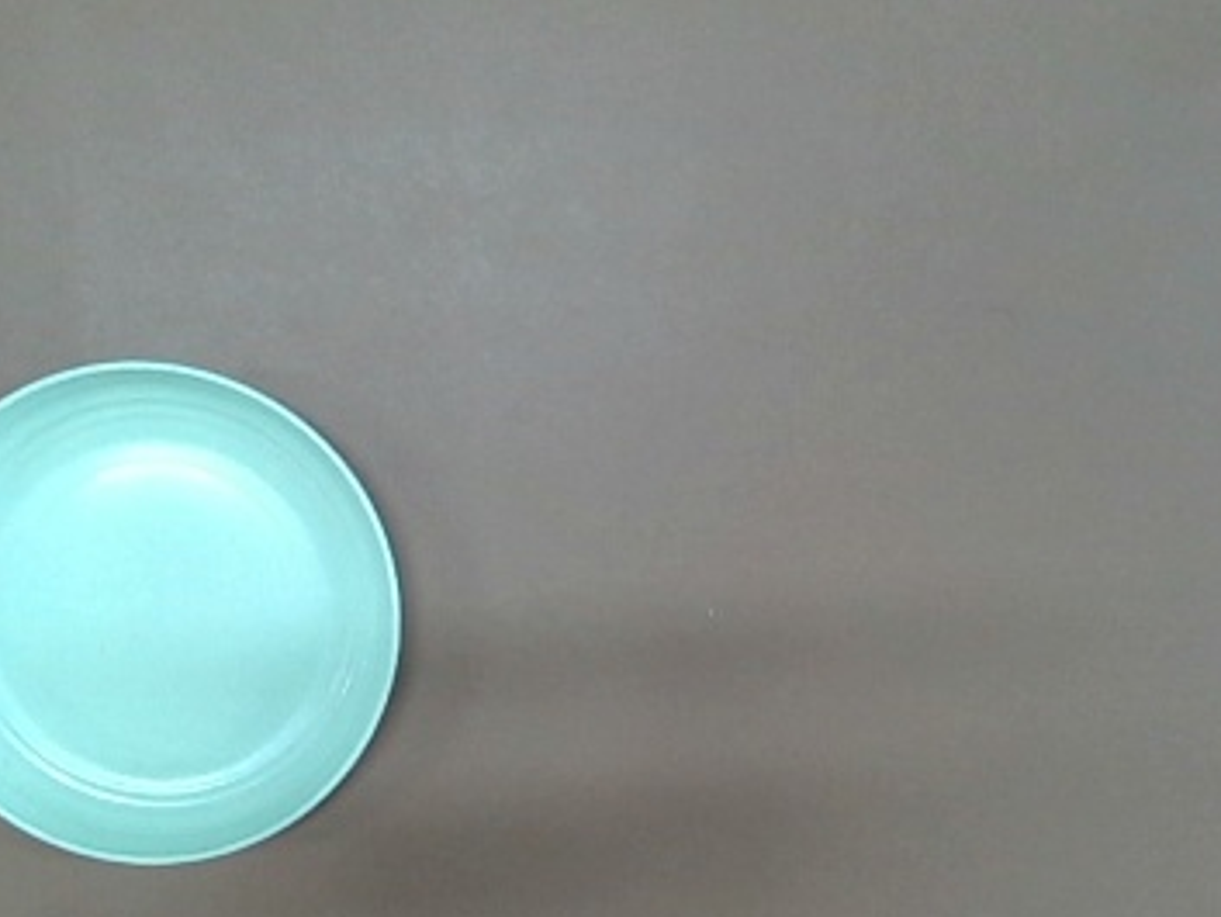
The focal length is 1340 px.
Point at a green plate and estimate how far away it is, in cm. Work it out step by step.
Pixel: (147, 617)
Opposite edges: (145, 365), (145, 863)
Apparent size = 863 − 365 = 498 px
Actual size ≈ 19.8 cm
Depth = focal length × actual size ÷ apparent size = 1340 × 19.8 ÷ 498 = 53.3 cm
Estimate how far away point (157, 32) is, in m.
0.513
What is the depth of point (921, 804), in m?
0.564
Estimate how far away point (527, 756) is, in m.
0.558
